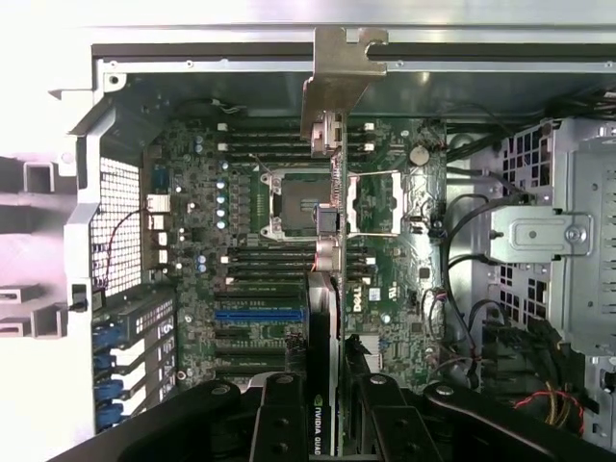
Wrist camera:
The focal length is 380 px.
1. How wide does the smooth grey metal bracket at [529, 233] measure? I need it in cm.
4.7 centimetres
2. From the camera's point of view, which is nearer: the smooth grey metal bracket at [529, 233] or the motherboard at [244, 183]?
the smooth grey metal bracket
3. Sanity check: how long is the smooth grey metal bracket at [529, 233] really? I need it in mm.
83 millimetres
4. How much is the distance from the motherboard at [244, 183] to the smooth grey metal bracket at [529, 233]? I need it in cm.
26.9 centimetres
